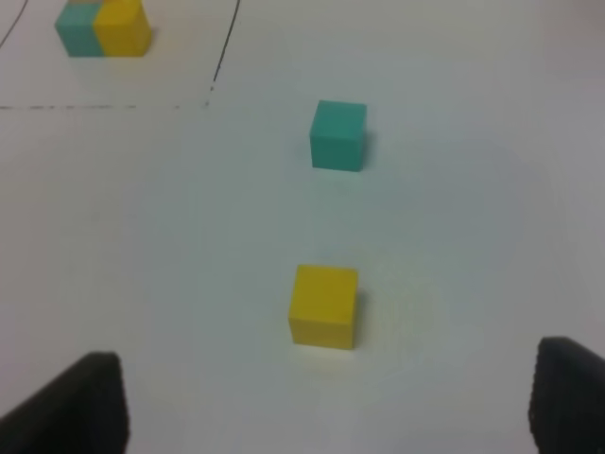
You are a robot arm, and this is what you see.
> What distance is point (299, 96) from the camera at?
It's roughly 49.0 cm from the lens.
> Along the viewing direction, how far away is point (276, 386)?
Approximately 33.1 cm.
> Would you say point (108, 365) is behind point (491, 355), depth-wise, from the camera's view? Reply YES or NO.
NO.
> Compute the depth of point (429, 16) in camera coordinates.
Estimated at 54.7 cm.
> How far into the scene is point (580, 305), counting from the camera?
34.8 cm from the camera.
> So how far away from us is point (82, 104) in this picture?
Depth: 50.5 cm.
